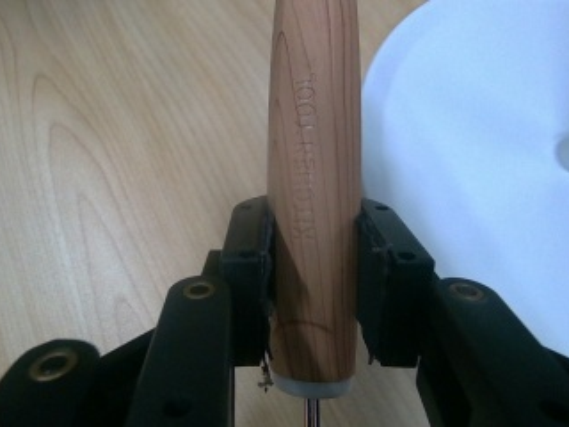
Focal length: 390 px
The depth of pixel (182, 173) is 0.18 m.
The depth of pixel (482, 331) is 0.06 m.
The depth of pixel (488, 102) is 0.19 m.
The depth of pixel (409, 372) is 0.16 m.
